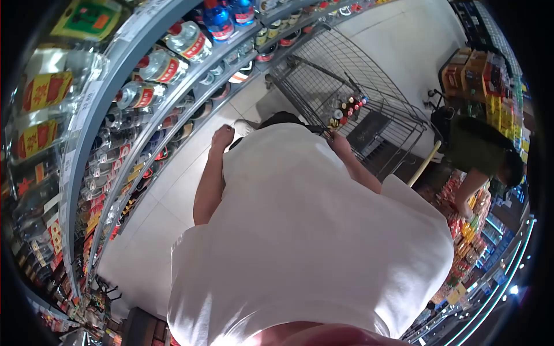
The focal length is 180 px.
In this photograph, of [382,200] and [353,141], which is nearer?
[382,200]

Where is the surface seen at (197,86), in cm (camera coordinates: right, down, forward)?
(-35.4, -43.5, 74.1)

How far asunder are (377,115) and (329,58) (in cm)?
42.0

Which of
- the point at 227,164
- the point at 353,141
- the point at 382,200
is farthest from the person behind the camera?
the point at 353,141

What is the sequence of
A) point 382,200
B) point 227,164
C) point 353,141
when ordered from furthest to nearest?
point 353,141
point 227,164
point 382,200

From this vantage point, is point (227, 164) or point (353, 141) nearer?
point (227, 164)

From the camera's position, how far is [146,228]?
1.60m

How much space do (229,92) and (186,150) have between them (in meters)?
0.56

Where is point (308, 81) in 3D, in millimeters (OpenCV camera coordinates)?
(221, -524, 884)

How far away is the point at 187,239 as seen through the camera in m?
0.34

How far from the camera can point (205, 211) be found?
1.366 ft

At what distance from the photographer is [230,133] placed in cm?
63.5

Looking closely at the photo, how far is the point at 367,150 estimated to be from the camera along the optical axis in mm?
781

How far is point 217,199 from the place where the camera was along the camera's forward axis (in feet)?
1.45

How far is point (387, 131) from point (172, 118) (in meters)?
1.06

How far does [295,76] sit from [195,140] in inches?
34.25

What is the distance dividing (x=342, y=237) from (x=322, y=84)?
0.94 m

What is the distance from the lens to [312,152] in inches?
14.94

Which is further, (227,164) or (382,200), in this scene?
(227,164)

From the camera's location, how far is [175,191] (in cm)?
145.6

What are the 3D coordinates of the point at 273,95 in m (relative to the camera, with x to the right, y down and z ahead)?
(0.031, -0.599, 1.243)

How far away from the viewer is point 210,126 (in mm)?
1238

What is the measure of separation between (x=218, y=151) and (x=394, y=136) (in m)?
0.78
